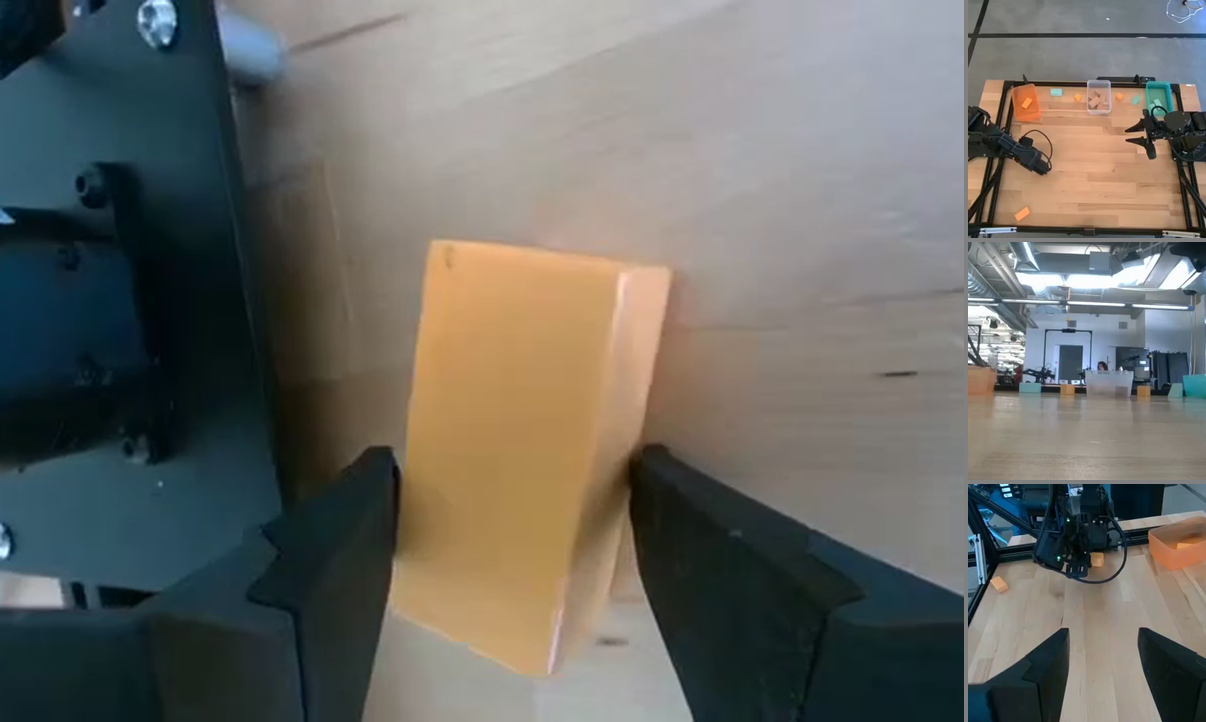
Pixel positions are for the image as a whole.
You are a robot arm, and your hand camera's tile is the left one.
How far is the orange block at x=527, y=462 from where the fingertips are? Round it. Answer: 1 cm.
